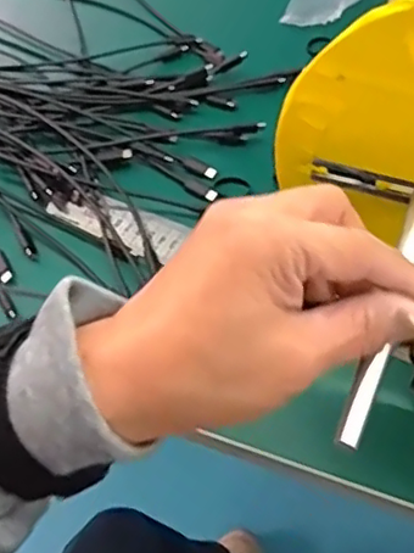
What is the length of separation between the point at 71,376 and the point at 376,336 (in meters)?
0.100

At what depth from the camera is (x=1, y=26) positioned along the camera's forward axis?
2.403 feet

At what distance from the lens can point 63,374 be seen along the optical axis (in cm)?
22.8

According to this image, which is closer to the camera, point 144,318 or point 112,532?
point 144,318

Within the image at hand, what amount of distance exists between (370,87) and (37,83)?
17.60 inches

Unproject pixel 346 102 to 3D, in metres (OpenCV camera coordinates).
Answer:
(0.055, -0.069, 0.272)

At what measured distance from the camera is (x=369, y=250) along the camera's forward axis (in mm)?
231

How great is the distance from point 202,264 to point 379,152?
107 mm

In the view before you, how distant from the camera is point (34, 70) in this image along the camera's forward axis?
25.74 inches

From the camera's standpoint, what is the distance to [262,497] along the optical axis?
1.160m

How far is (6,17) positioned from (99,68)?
0.163 meters

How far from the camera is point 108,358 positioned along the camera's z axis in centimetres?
23.2

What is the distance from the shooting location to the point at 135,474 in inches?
45.22

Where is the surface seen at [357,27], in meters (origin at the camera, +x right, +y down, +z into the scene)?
(0.054, -0.089, 0.244)

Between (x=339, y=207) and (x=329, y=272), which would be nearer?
(x=329, y=272)

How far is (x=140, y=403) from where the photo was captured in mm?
226

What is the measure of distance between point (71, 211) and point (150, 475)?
2.332 ft

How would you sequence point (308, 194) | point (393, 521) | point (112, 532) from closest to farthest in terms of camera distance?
1. point (308, 194)
2. point (112, 532)
3. point (393, 521)

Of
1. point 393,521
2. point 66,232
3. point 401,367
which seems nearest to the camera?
point 401,367

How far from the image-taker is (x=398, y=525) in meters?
1.082

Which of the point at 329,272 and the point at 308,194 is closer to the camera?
the point at 329,272

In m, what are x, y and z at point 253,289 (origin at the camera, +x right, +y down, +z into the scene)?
(0.015, 0.004, 0.218)

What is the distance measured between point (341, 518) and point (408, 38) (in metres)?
1.009
